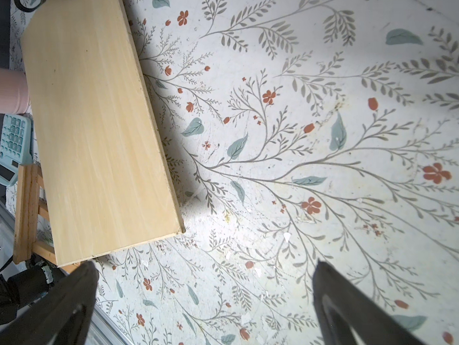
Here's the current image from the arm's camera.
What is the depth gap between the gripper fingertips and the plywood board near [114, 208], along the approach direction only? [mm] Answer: 172mm
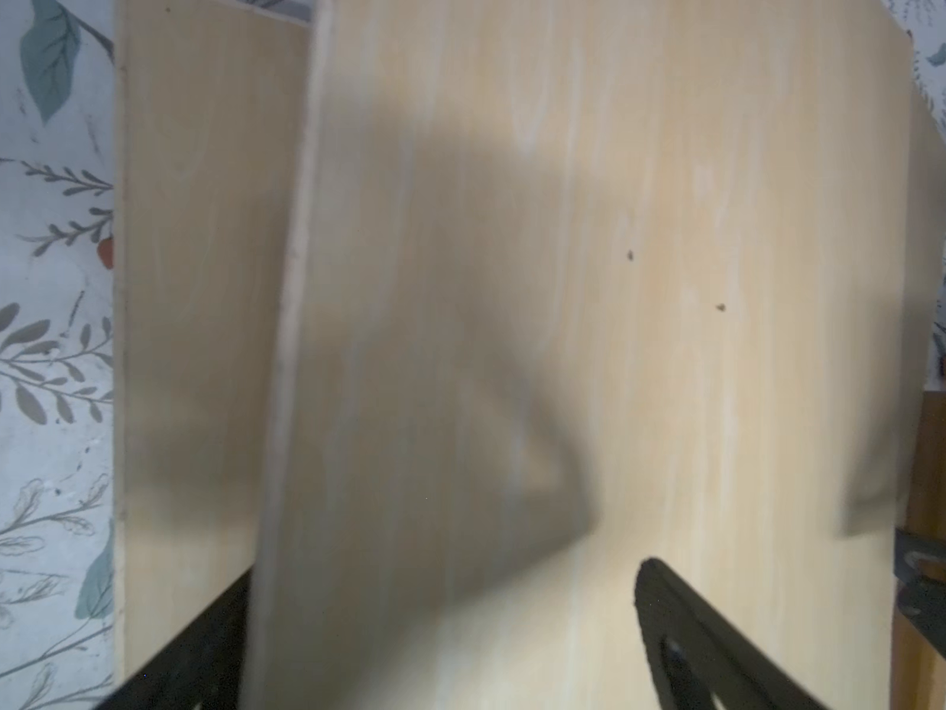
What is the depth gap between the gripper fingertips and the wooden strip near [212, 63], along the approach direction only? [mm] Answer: 87mm
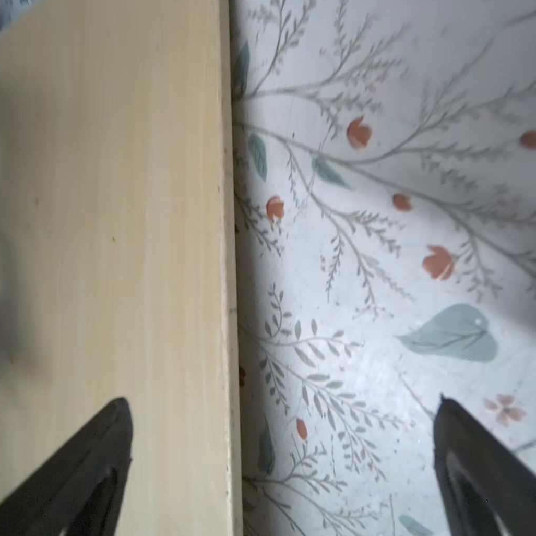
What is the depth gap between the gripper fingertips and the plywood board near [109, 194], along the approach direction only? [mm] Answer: 133mm
